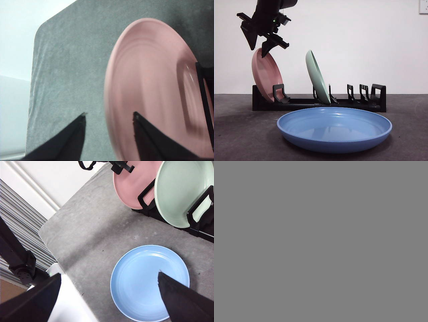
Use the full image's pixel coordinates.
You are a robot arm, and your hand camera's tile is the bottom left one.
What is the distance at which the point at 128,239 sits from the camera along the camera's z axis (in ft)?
1.685

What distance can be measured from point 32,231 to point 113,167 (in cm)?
134.1

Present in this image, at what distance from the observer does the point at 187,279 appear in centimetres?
33.9

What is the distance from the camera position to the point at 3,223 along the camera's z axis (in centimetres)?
41.3

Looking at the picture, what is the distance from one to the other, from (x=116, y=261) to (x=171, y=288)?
38.9cm

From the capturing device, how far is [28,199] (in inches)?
54.68

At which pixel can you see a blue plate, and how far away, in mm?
[143, 285], 393 mm

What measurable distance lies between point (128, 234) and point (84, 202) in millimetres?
381

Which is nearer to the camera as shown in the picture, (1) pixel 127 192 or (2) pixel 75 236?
(1) pixel 127 192

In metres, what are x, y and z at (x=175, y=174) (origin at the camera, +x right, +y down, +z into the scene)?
(0.163, -0.167, 0.379)

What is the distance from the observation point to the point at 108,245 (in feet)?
1.781

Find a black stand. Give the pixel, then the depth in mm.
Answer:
(20,262), 467 mm

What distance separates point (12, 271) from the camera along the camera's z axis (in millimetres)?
480

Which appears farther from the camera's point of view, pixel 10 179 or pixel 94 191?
pixel 10 179

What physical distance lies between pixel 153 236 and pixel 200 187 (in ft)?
0.605

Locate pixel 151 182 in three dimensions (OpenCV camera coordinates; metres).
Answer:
(0.142, -0.197, 0.509)

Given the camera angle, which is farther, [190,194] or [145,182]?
[145,182]

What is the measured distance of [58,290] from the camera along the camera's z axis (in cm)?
11.8

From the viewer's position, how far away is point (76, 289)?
498 millimetres
